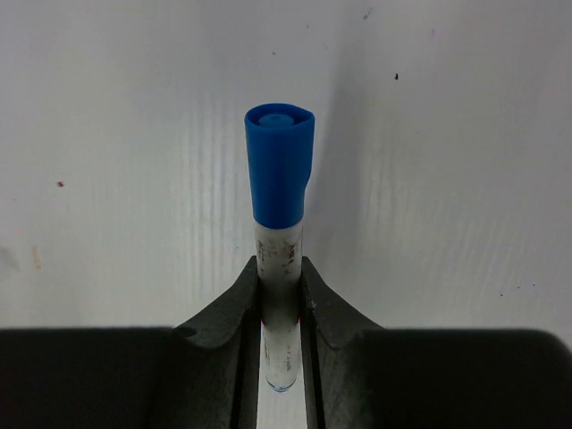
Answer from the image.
(1) Which is further into the scene, the spot at 164,323 or the spot at 493,206?
Solution: The spot at 164,323.
(2) Estimate the distance between the camera and the spot at 504,182.
Solution: 14.4 cm.
(3) In this picture, how far from the camera is the spot at 376,150?
Solution: 14.7 cm.
